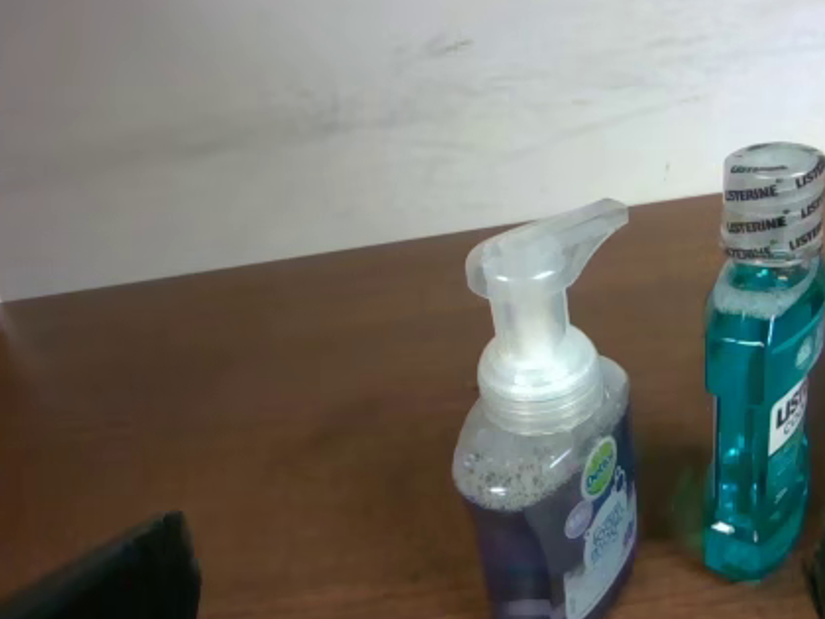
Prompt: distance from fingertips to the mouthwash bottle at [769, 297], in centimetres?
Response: 14.4 centimeters

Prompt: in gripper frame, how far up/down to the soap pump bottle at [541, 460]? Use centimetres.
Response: 5.8 centimeters down

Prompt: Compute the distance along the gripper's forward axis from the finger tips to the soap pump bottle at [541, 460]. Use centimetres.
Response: 9.0 centimeters

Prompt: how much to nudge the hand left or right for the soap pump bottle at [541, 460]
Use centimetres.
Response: 1.0 centimeters right

